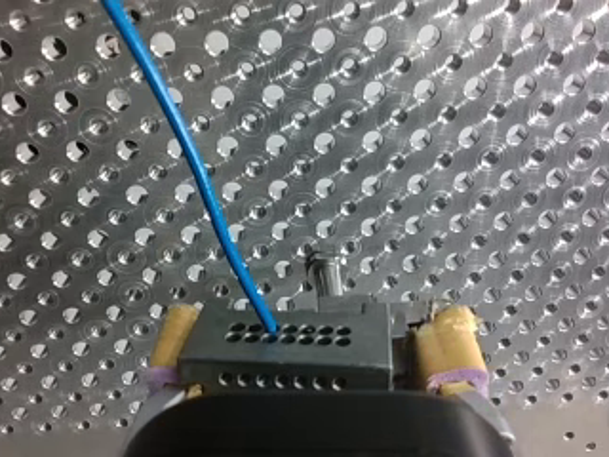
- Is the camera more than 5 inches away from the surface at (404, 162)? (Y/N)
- Y
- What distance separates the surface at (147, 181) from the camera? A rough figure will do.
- I'd say 10 inches.
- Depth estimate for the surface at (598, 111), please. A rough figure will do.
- 9 inches from the camera.
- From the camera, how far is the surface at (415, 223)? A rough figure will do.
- About 10 inches.
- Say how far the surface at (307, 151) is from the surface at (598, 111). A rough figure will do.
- Roughly 5 inches in a straight line.
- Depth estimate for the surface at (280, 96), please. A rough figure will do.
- I'd estimate 9 inches.
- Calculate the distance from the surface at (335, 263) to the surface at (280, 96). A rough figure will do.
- Estimated: 3 inches.
